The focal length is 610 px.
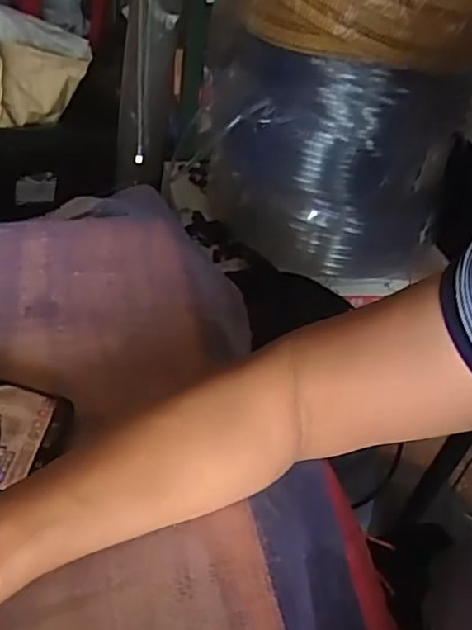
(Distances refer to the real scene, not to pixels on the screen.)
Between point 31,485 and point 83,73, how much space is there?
1033 mm

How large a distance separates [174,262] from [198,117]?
699 millimetres

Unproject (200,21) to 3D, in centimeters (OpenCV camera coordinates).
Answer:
(-7.2, -54.4, 119.5)

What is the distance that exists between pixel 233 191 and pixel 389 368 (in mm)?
685

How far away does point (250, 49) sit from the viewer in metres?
0.857

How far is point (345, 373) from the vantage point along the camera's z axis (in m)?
0.323

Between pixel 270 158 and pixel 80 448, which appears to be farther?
pixel 270 158

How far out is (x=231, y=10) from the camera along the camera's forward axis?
931mm

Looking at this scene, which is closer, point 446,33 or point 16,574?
point 16,574

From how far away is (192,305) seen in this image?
50.4 cm

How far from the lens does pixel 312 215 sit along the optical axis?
0.915m

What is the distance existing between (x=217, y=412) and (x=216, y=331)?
0.608 ft

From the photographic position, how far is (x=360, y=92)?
0.819 metres

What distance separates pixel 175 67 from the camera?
1285 mm

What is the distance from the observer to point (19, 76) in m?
1.088

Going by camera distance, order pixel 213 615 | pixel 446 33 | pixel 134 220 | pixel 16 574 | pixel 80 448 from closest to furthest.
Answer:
pixel 16 574, pixel 213 615, pixel 80 448, pixel 134 220, pixel 446 33

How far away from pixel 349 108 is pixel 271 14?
150mm

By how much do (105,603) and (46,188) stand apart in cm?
105.3

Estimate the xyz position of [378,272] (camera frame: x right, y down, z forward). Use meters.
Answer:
(0.218, -0.062, 0.981)

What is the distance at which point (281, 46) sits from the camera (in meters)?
0.810

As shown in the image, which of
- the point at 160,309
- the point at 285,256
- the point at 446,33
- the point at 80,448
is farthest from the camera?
the point at 285,256

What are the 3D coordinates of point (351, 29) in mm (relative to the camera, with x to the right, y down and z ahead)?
(131, -330, 758)

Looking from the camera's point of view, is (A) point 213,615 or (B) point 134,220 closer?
(A) point 213,615
